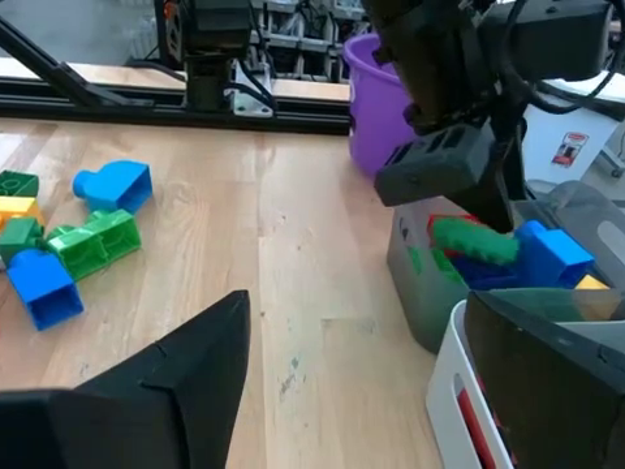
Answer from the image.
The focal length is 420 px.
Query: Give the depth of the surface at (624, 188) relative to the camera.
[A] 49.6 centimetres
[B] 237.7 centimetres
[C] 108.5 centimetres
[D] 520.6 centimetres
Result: B
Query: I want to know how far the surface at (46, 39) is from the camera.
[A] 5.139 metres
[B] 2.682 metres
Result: B
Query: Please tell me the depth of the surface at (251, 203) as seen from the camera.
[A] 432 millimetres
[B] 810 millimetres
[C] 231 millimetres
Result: A
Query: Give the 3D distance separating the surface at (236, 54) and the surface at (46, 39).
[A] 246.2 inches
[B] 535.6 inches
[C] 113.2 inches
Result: C
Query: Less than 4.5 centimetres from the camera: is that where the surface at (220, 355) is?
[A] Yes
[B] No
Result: B
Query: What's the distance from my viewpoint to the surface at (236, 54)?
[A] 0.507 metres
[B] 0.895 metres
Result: A
